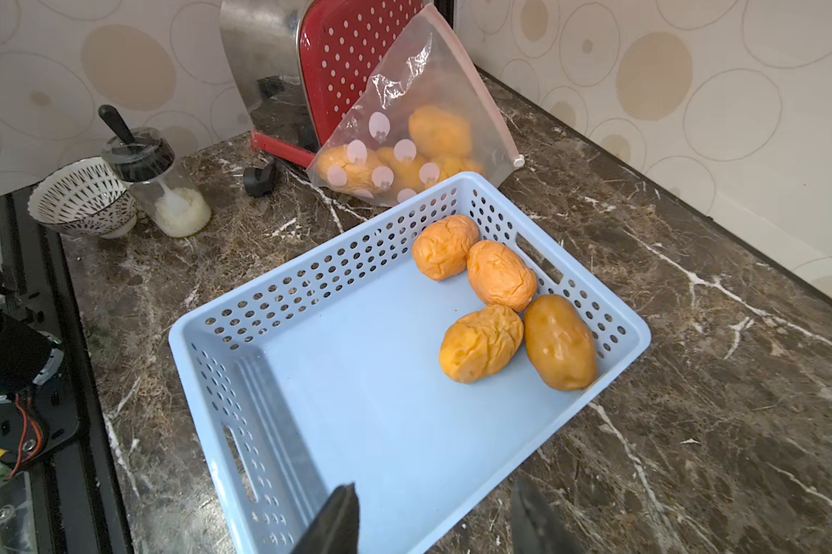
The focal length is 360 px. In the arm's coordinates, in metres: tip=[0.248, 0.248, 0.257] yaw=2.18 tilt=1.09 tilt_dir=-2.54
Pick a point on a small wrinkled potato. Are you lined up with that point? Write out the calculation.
Small wrinkled potato: pixel (483, 341)
Spot straight below the gripper: (431, 543)
Offset right in the picture ≈ 0.047 m
Offset up in the picture ≈ 0.149 m
Picture right, in the arm's axes = (cos(yaw), sin(yaw)) = (cos(2.18), sin(2.18)) = (-0.572, 0.820)
Picture up, in the arm's axes = (-sin(yaw), cos(yaw)) = (-0.820, -0.572)
Move = offset right × picture right + offset up × picture up = 0.047 × (-0.572, 0.820) + 0.149 × (-0.820, -0.572) = (-0.149, -0.047) m
New position = tip + move = (0.248, 0.248) + (-0.149, -0.047) = (0.099, 0.201) m
Distance to move = √((-0.149)² + (-0.047)²) = 0.156 m
Lined up (within 0.02 m)? 0.156 ≥ 0.02, so no
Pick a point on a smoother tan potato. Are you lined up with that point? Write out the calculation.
Smoother tan potato: pixel (558, 336)
Spot straight below the gripper: (431, 543)
Offset right in the picture ≈ 0.116 m
Offset up in the picture ≈ 0.153 m
Picture right, in the arm's axes = (cos(yaw), sin(yaw)) = (cos(2.18), sin(2.18)) = (-0.572, 0.820)
Picture up, in the arm's axes = (-sin(yaw), cos(yaw)) = (-0.820, -0.572)
Move = offset right × picture right + offset up × picture up = 0.116 × (-0.572, 0.820) + 0.153 × (-0.820, -0.572) = (-0.192, 0.008) m
New position = tip + move = (0.248, 0.248) + (-0.192, 0.008) = (0.056, 0.256) m
Distance to move = √((-0.192)² + 0.008²) = 0.192 m
Lined up (within 0.02 m)? 0.192 ≥ 0.02, so no
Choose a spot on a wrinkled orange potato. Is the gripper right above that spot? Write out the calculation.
Wrinkled orange potato: pixel (440, 130)
Spot straight below the gripper: (431, 543)
Offset right in the picture ≈ 0.007 m
Offset up in the picture ≈ 0.354 m
Picture right, in the arm's axes = (cos(yaw), sin(yaw)) = (cos(2.18), sin(2.18)) = (-0.572, 0.820)
Picture up, in the arm's axes = (-sin(yaw), cos(yaw)) = (-0.820, -0.572)
Move = offset right × picture right + offset up × picture up = 0.007 × (-0.572, 0.820) + 0.354 × (-0.820, -0.572) = (-0.294, -0.197) m
New position = tip + move = (0.248, 0.248) + (-0.294, -0.197) = (-0.046, 0.051) m
Distance to move = √((-0.294)² + (-0.197)²) = 0.354 m
Lined up (within 0.02 m)? 0.354 ≥ 0.02, so no
